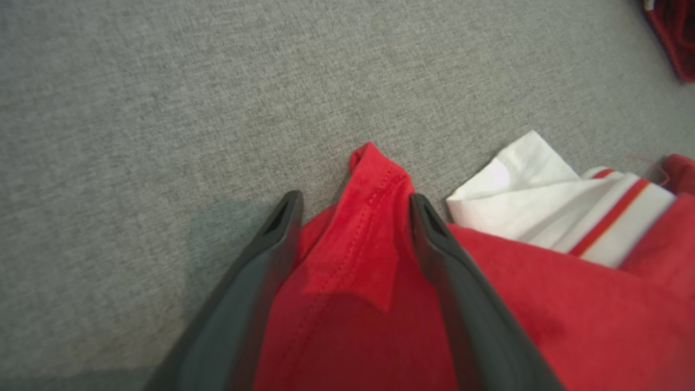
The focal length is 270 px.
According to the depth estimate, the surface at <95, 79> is 3.2 inches from the camera.
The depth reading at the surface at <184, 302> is 3.1 inches.
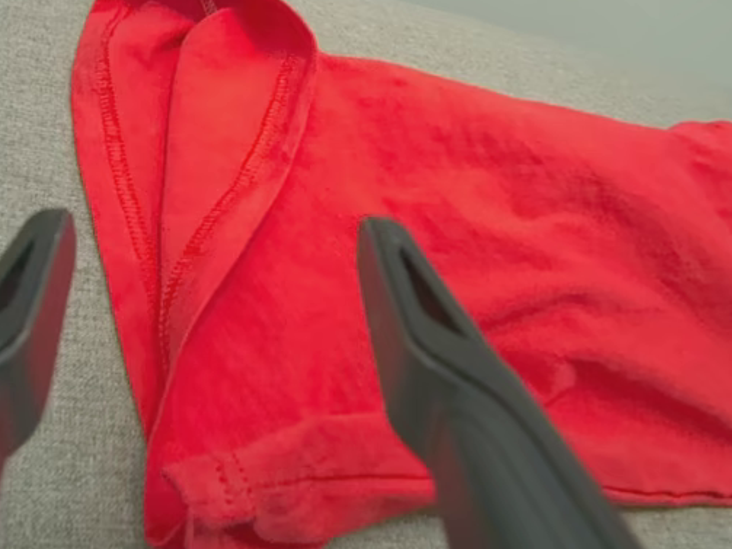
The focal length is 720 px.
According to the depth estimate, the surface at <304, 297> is 8.8 inches from the camera.
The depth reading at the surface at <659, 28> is 37.0 inches.
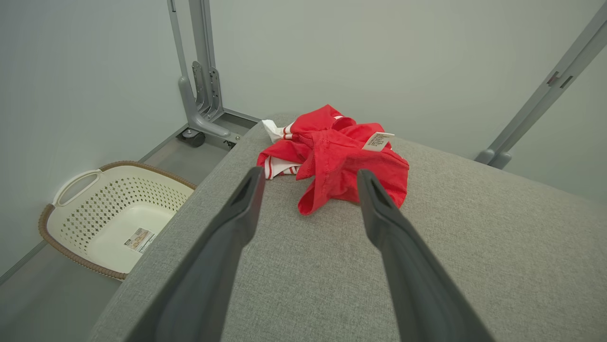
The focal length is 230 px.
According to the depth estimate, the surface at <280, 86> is 29.9 inches from the camera.
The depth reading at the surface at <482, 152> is 27.3 inches.
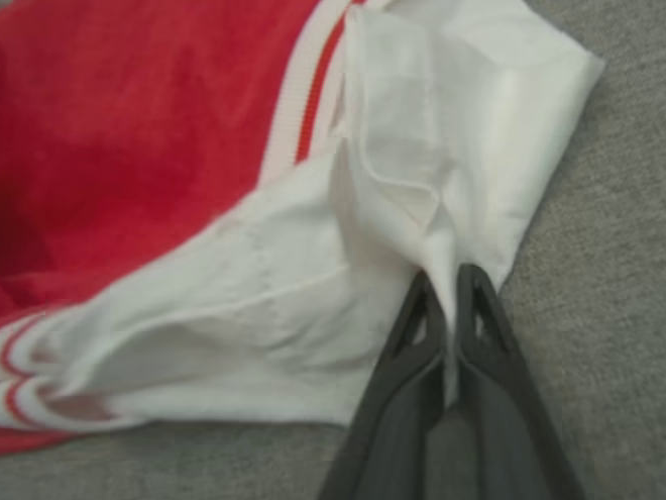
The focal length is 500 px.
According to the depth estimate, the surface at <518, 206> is 3.6 inches from the camera.
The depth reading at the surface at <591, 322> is 3.3 inches.
